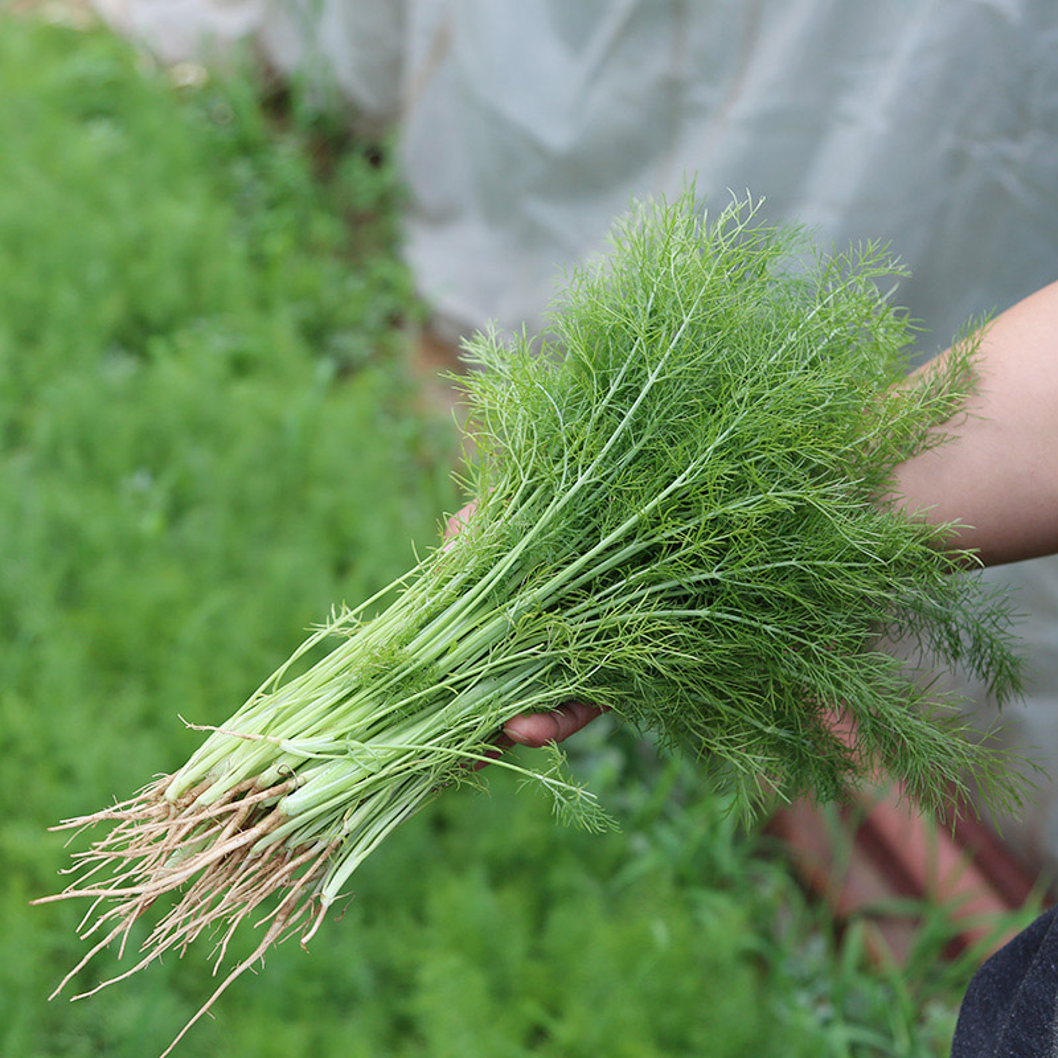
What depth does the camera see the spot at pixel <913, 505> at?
611 millimeters, roughly.
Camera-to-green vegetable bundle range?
597 millimeters or so.
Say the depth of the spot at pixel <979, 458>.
About 608 millimeters.
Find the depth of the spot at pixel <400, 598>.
The camera is 600 millimeters from the spot at pixel <400, 598>.
